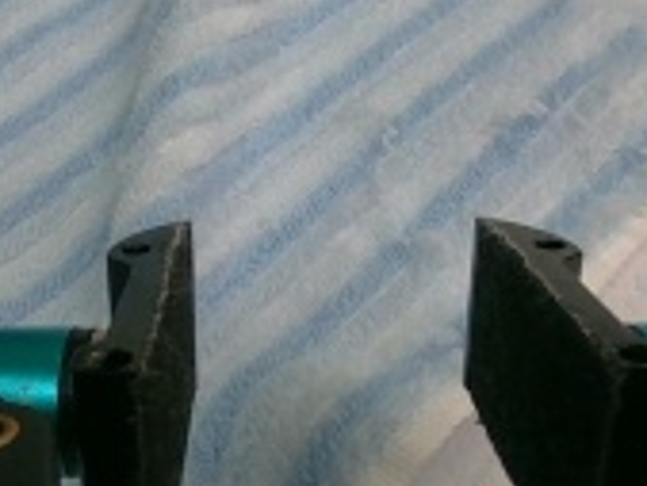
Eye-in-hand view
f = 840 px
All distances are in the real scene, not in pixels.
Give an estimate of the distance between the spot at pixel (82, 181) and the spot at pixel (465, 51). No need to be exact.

9 centimetres

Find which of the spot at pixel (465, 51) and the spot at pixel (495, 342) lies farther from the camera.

the spot at pixel (465, 51)

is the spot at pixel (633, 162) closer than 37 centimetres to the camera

yes

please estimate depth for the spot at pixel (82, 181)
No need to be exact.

17 centimetres

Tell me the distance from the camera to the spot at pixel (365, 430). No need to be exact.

14 centimetres

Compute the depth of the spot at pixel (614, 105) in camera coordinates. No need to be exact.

18 centimetres

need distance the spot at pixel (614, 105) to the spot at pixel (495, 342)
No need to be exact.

10 centimetres

